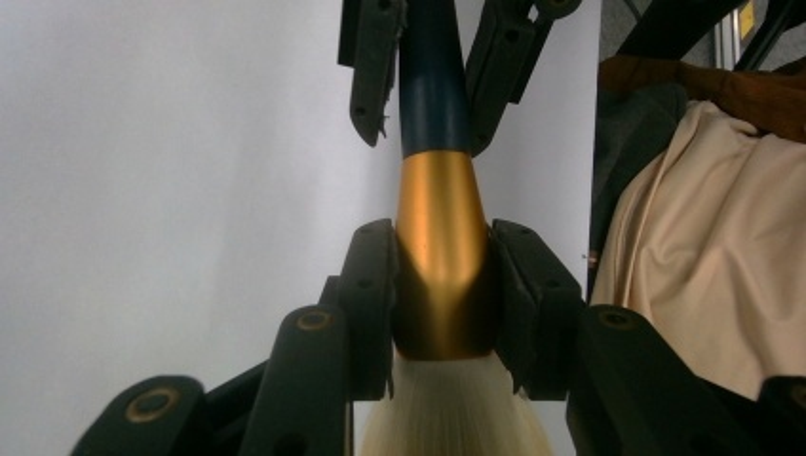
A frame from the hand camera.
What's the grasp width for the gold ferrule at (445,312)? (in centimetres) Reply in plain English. The real width of the gold ferrule at (445,312) is roughly 1.7 cm.
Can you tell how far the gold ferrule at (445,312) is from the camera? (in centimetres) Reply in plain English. The camera sees the gold ferrule at (445,312) at a depth of 7.8 cm.
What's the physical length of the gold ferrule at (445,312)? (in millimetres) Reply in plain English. The estimate for the length of the gold ferrule at (445,312) is 39 mm.
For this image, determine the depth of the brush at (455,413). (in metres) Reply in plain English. Relative to the camera, the brush at (455,413) sits at a depth of 0.071 m.
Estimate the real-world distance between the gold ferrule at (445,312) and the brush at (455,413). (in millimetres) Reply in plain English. The brush at (455,413) lies at a distance from the gold ferrule at (445,312) of about 18 mm.
